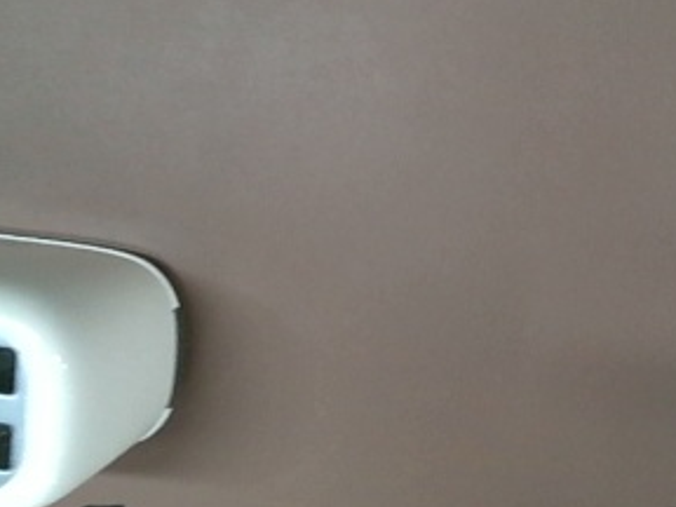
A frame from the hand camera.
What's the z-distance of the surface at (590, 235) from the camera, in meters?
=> 0.591 m
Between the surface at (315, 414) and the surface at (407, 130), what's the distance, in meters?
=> 0.206 m
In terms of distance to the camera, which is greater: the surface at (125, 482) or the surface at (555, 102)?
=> the surface at (125, 482)
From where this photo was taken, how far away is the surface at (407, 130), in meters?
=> 0.606 m
